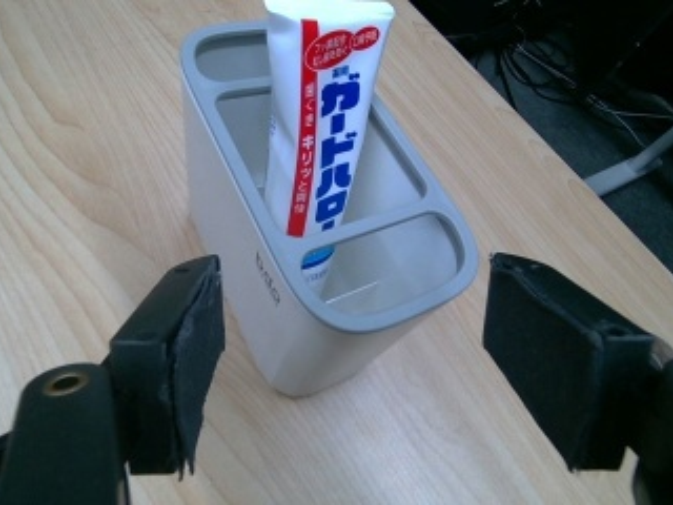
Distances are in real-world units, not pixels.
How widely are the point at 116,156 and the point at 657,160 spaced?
1.779 m

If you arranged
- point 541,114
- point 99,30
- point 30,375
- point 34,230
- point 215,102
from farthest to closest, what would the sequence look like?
point 541,114
point 99,30
point 34,230
point 30,375
point 215,102

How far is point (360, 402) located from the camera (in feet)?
0.821

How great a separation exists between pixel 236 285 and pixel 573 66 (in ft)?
6.785

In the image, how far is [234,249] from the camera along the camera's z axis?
20.5cm

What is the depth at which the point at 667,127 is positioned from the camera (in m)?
1.804

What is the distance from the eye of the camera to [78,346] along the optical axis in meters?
0.224

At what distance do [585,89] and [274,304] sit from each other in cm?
191.8

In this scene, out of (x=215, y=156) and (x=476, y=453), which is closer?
(x=215, y=156)

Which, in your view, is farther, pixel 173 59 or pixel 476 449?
pixel 173 59

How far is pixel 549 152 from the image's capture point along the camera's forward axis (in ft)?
1.343

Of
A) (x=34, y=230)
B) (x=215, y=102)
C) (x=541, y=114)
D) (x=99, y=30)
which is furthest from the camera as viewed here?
(x=541, y=114)

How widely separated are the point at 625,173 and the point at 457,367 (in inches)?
62.90

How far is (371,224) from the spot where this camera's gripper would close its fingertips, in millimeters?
59

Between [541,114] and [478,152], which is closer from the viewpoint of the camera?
[478,152]

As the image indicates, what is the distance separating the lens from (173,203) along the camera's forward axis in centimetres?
28.0

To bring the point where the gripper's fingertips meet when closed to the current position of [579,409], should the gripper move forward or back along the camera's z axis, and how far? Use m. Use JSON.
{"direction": "back", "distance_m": 0.040}

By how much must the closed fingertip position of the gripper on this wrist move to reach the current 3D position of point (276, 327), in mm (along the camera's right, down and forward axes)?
(-28, 24, 72)

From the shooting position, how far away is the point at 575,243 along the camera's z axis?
1.181ft

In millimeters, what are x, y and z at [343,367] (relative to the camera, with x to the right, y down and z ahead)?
(3, 51, 203)

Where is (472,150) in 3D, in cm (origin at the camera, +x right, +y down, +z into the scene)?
(11.1, -8.4, 38.1)

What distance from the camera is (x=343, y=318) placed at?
0.146 metres

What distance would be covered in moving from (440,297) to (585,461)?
0.089 meters

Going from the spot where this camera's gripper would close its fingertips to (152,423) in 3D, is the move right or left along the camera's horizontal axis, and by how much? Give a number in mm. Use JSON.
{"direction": "left", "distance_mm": 32}

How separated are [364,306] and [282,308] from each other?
7.8 centimetres

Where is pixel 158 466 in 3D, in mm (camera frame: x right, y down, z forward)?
(-28, 33, 70)

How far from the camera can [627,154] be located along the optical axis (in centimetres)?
171.0
